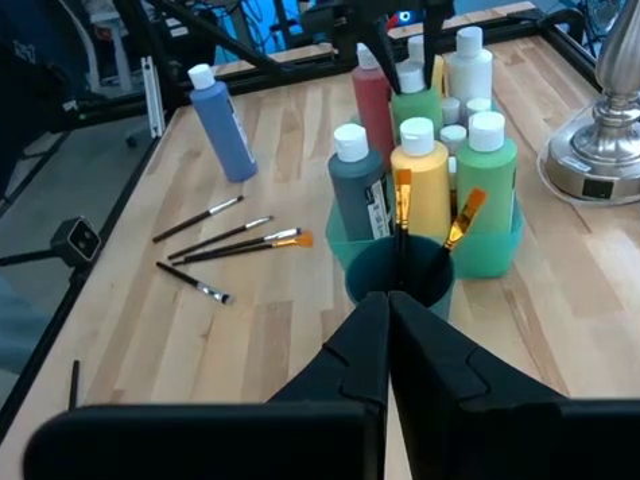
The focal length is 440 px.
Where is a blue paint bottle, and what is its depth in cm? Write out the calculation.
Location: (210, 96)
Edge pixels: (197, 65), (243, 180)
Apparent span = √((243 - 197)² + (180 - 65)²) = 124 px
Real span ≈ 16.6 cm
Distance from the camera = focal length × real span / apparent span = 440 × 16.6 / 124 = 58.9 cm
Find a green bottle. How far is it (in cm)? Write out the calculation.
Location: (417, 101)
Edge pixels: (391, 100), (439, 99)
Apparent span = √((439 - 391)² + (100 - 99)²) = 48 px
Real span ≈ 5.0 cm
Distance from the camera = focal length × real span / apparent span = 440 × 5.0 / 48 = 45.8 cm
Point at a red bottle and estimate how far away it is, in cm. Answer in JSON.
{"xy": [372, 88], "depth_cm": 50.6}
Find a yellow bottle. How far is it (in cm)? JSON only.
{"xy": [419, 155], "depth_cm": 36.0}
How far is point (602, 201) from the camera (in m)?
0.473
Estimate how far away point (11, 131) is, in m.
2.719
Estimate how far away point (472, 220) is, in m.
0.382
